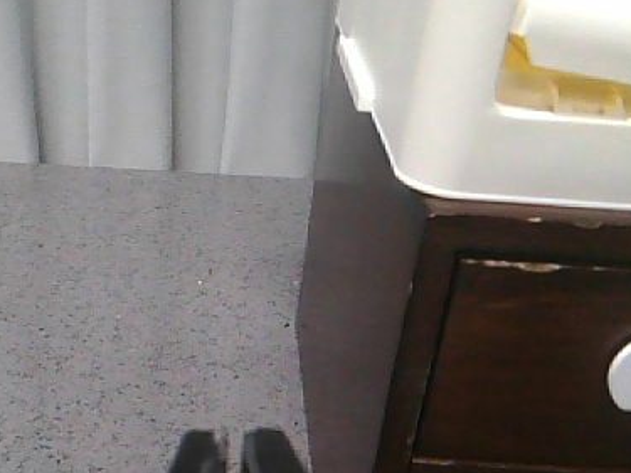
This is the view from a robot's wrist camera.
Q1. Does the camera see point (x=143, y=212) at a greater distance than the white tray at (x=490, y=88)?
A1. Yes

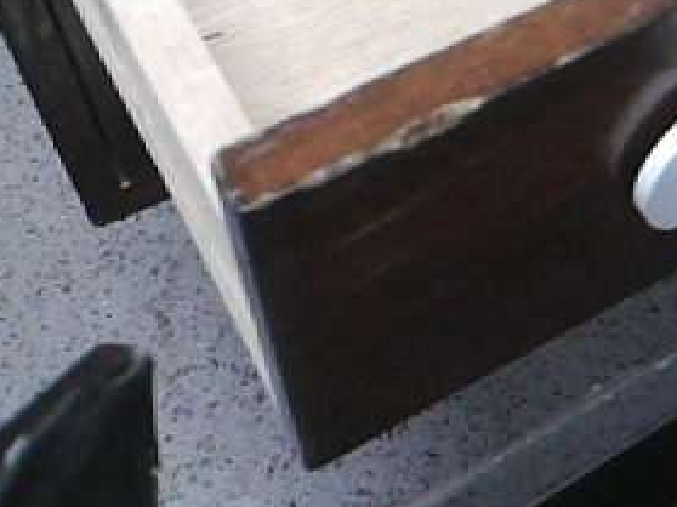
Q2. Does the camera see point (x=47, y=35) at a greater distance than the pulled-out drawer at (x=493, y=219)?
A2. Yes

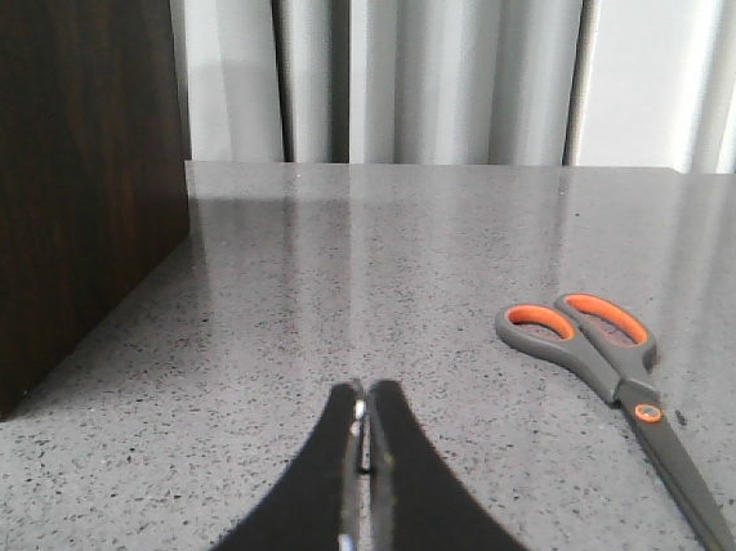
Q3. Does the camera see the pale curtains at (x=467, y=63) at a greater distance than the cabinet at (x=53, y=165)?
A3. Yes

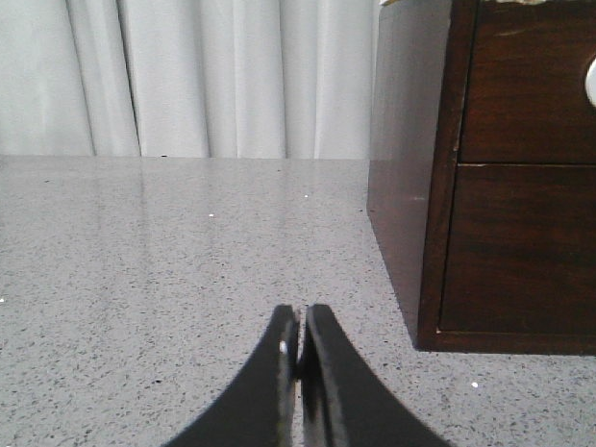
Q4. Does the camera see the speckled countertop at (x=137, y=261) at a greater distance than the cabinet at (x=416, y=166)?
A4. Yes

